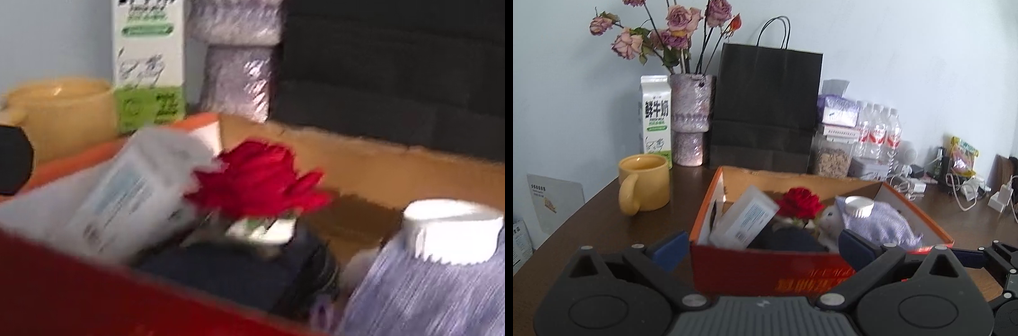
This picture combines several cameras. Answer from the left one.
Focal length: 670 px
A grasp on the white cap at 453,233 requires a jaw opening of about 0.04 m.
